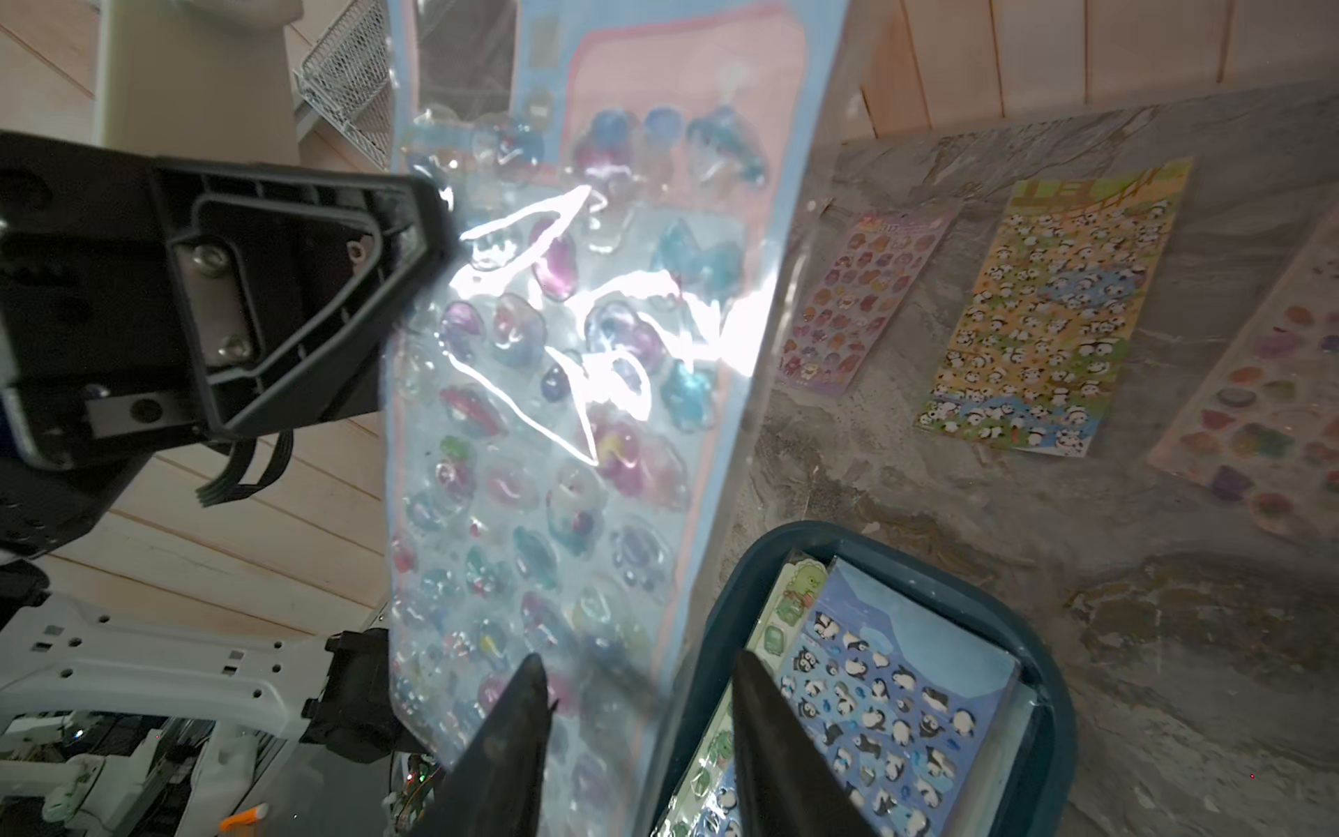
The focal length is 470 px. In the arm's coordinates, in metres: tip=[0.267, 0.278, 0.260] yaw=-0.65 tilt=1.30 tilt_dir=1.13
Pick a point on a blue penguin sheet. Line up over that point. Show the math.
Blue penguin sheet: at (895, 687)
Going straight down, the gripper lands at: (645, 679)
Offset right in the picture ~ -0.001 m
Offset up in the picture ~ 0.049 m
Picture right, in the arm's axes = (cos(yaw), sin(yaw)) = (cos(-0.65), sin(-0.65)) = (0.796, -0.605)
Picture up, in the arm's axes = (-sin(yaw), cos(yaw)) = (0.605, 0.796)
Move = offset right * picture right + offset up * picture up = -0.001 * (0.796, -0.605) + 0.049 * (0.605, 0.796) = (0.029, 0.040) m
New position = tip + move = (0.267, 0.278) + (0.029, 0.040) = (0.296, 0.318) m
Distance to move = sqrt(0.029**2 + 0.040**2) = 0.049 m
Lined up to begin with (within 0.02 m)? 0.049 >= 0.02, so no
